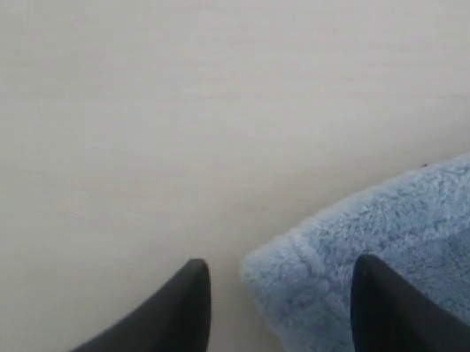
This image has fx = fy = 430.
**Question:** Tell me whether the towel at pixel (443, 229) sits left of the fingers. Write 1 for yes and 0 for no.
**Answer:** 0

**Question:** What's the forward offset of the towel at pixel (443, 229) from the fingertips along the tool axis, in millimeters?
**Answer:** 20 mm

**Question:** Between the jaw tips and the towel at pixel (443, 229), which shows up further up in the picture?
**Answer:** the towel at pixel (443, 229)

